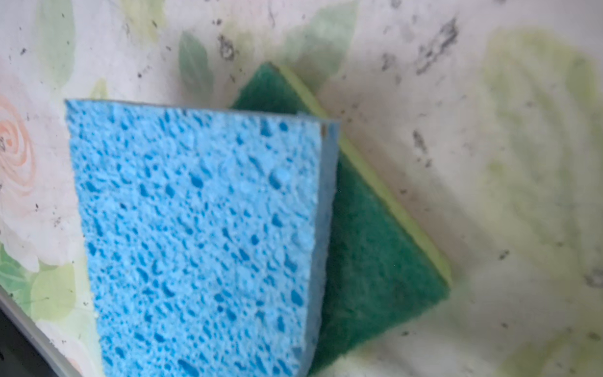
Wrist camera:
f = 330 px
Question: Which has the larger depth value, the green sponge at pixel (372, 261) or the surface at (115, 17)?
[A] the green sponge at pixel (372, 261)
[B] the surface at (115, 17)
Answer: B

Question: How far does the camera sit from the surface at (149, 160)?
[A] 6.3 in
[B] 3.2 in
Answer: B

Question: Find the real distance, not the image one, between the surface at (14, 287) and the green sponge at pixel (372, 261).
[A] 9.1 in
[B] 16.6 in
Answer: A

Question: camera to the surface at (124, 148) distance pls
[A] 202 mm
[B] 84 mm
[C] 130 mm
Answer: B

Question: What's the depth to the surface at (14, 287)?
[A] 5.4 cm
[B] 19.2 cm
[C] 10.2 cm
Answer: B

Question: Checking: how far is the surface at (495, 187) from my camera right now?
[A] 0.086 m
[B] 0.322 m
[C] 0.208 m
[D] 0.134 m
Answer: A

